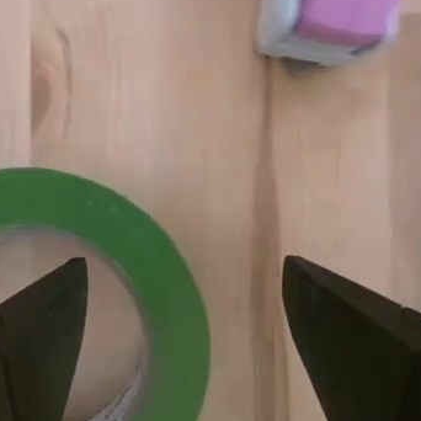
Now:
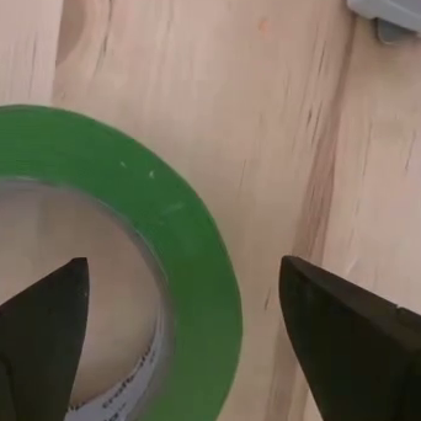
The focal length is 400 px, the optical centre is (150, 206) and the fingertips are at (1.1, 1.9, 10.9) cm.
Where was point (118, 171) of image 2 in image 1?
[87, 210]
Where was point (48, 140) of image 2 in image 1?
[28, 194]
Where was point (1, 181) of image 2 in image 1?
out of view
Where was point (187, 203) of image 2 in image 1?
[148, 228]
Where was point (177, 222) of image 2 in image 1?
[141, 244]
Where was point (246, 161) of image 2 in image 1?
[198, 186]
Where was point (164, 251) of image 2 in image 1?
[133, 270]
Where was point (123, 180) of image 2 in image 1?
[93, 216]
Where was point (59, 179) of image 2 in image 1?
[41, 222]
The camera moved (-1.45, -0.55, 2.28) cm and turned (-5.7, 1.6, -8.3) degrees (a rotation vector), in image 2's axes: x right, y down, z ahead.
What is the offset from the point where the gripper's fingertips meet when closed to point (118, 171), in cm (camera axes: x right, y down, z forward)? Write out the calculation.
In image 1: (87, 210)
Lens distortion: small
Corrected for the turn = (87, 210) rotated by (5.7, -1.6, 8.3) degrees = (78, 160)
Shift in x = 78 - 118 = -40 px
Pixels from centre = 78 - 150 = -72 px
Depth = (focal length × move right - pixels from centre × move ahead) / shift = (400 × (-1.45) - (-72) × 2.28) / (-40) = (-580 - (-164.16)) / (-40) = -415.84 / (-40) = 10.4 cm
Right of the camera = (x - centre x) × depth / focal length = (118 - 150) × 10.4 / 400 = -0.8 cm
Down from the camera = (y - centre y) × depth / focal length = (171 - 206) × 10.4 / 400 = -0.9 cm
Offset = (right, down, depth) - fingertips = (-0.8, -0.9, 10.4) - (1.1, 1.9, 10.9) = (-1.9, -2.8, -0.5) cm
Between the fingers? no
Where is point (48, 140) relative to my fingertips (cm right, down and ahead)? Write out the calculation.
In image 1: (28, 194)
Lens distortion: small
Corrected for the turn = (28, 194) rotated by (5.7, -1.6, 8.3) degrees = (20, 135)
Shift in x = 20 - 48 = -28 px
Pixels from centre = 20 - 150 = -130 px
Depth = (focal length × move right - pixels from centre × move ahead) / shift = (400 × (-1.45) - (-130) × 2.28) / (-28) = (-580 - (-296.4)) / (-28) = -283.6 / (-28) = 10.1 cm
Right of the camera = (x - centre x) × depth / focal length = (48 - 150) × 10.1 / 400 = -2.6 cm
Down from the camera = (y - centre y) × depth / focal length = (140 - 206) × 10.1 / 400 = -1.7 cm
Offset = (right, down, depth) - fingertips = (-2.6, -1.7, 10.1) - (1.1, 1.9, 10.9) = (-3.7, -3.6, -0.8) cm
Between the fingers? no
